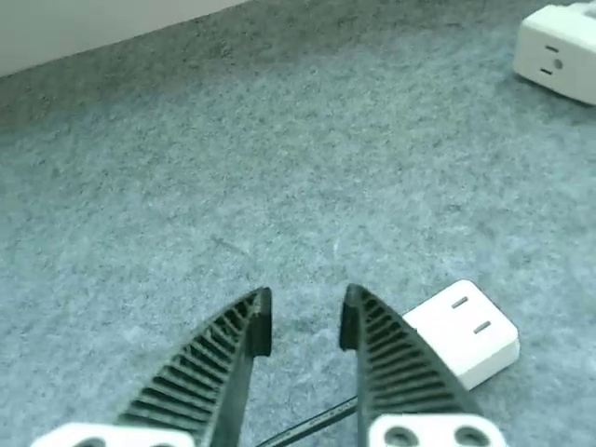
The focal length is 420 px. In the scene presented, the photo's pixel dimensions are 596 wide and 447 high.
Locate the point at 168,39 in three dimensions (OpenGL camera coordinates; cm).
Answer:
(-13.6, 17.5, -40.1)

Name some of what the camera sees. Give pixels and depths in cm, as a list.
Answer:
- white outlet socket [463,330]: 14.7 cm

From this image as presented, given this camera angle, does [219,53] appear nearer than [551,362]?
No

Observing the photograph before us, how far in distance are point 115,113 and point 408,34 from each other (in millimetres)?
251

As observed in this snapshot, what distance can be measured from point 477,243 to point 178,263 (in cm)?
16.1

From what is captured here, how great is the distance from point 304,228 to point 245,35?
0.21m

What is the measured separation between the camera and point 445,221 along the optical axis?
0.20m

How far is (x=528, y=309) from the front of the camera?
0.16m

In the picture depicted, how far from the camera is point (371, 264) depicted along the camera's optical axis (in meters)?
0.20

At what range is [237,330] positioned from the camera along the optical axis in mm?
110

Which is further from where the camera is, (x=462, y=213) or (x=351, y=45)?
(x=351, y=45)

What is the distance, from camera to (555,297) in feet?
0.53

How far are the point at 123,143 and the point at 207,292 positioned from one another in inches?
6.80

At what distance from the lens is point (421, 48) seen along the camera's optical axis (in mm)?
263

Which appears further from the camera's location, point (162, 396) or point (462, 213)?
point (462, 213)

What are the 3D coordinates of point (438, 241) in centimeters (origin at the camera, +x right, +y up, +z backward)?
(5.8, -0.8, -19.1)

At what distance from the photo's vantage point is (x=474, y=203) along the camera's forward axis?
0.20 m

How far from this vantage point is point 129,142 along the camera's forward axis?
1.077 ft
